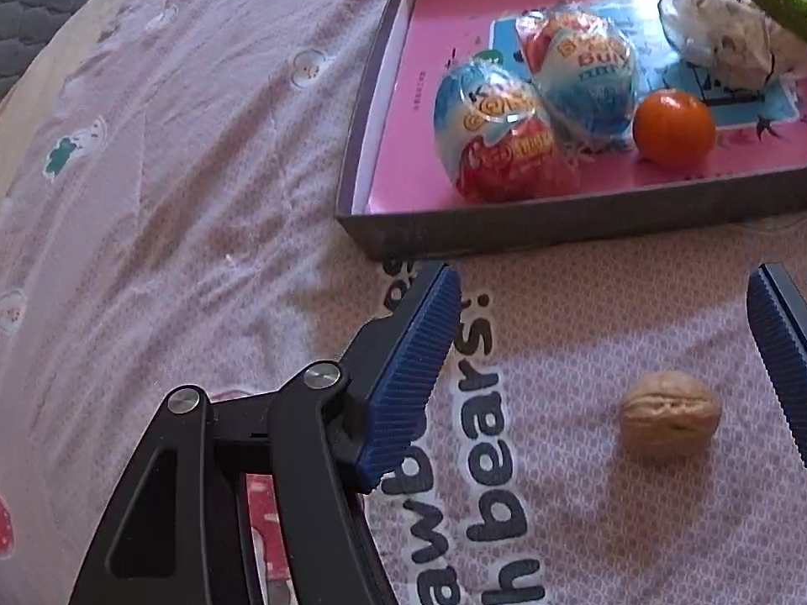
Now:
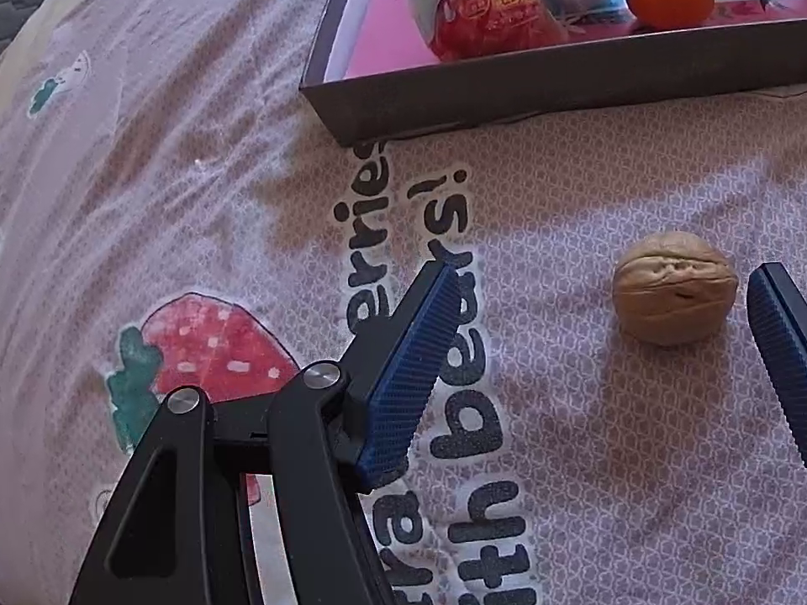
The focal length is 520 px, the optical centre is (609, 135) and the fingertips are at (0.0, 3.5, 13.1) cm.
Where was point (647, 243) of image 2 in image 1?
[649, 383]
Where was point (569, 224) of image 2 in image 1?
[581, 352]
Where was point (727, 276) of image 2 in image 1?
[713, 411]
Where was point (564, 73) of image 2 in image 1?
[576, 213]
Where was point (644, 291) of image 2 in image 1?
[645, 424]
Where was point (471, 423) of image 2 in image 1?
[501, 514]
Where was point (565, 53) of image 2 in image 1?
[578, 201]
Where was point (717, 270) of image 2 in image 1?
[705, 407]
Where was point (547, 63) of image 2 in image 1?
[561, 206]
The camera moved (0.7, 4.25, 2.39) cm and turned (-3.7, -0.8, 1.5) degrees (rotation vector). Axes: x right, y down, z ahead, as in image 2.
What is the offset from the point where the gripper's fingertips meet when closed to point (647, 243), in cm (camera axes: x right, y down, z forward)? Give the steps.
Same point in image 1: (649, 383)
Lens distortion: too large to triangulate
Estimated depth ≈ 14.0 cm
Right of the camera = (x - centre x) × depth / focal length = (647 - 609) × 14.0 / 520 = 1.0 cm
Down from the camera = (y - centre y) × depth / focal length = (243 - 135) × 14.0 / 520 = 2.9 cm
Offset = (right, down, depth) - fingertips = (1.0, 2.9, 14.0) - (0.0, 3.5, 13.1) = (1.0, -0.6, 0.9) cm
Between the fingers? maybe
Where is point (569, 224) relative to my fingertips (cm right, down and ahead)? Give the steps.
Same point in image 1: (581, 352)
Lens distortion: too large to triangulate
Estimated depth ≈ 17.1 cm
Right of the camera = (x - centre x) × depth / focal length = (569 - 609) × 17.1 / 520 = -1.3 cm
Down from the camera = (y - centre y) × depth / focal length = (224 - 135) × 17.1 / 520 = 2.9 cm
Offset = (right, down, depth) - fingertips = (-1.3, 2.9, 17.1) - (0.0, 3.5, 13.1) = (-1.3, -0.6, 4.0) cm
Between the fingers? no
